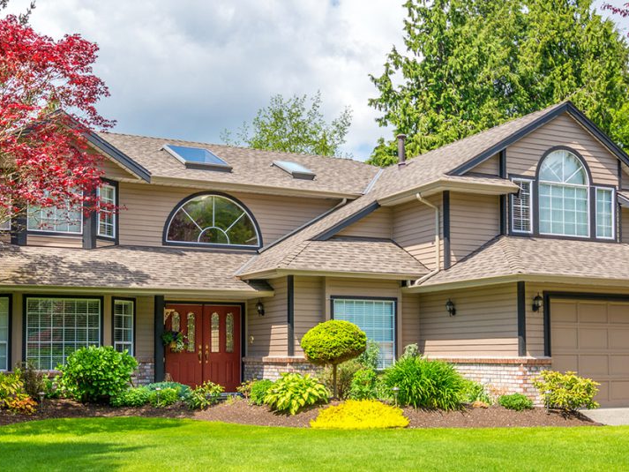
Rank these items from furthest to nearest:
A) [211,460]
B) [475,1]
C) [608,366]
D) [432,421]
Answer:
[475,1] → [608,366] → [432,421] → [211,460]

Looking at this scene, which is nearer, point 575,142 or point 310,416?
point 310,416

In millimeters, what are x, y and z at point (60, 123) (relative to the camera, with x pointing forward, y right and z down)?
(17063, -4785, -2112)

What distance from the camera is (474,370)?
18.1 metres

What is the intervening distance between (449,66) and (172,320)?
20.2m

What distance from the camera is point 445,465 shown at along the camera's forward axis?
10.5 metres

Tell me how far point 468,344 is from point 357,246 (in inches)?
138

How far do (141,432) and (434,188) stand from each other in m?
8.45

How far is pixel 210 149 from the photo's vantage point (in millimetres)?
24558

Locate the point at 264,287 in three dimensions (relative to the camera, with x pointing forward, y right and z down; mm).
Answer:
(19945, -1112, 1134)

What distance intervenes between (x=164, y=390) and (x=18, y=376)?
2752 mm

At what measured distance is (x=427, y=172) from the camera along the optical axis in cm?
2104

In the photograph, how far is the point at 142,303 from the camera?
20210 millimetres

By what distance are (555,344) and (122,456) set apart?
9523 mm

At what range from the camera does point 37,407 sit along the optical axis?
55.2 feet

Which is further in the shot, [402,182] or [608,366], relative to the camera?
[402,182]

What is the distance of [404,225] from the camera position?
2114 centimetres

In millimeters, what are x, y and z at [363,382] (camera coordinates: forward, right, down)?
(17402, 960, 2842)

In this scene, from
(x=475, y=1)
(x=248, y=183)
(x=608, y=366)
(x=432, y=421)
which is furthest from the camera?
(x=475, y=1)

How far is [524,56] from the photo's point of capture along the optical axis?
37361mm

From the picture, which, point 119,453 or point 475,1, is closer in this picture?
point 119,453

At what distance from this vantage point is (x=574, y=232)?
20.6m

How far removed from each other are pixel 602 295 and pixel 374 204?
5723 millimetres
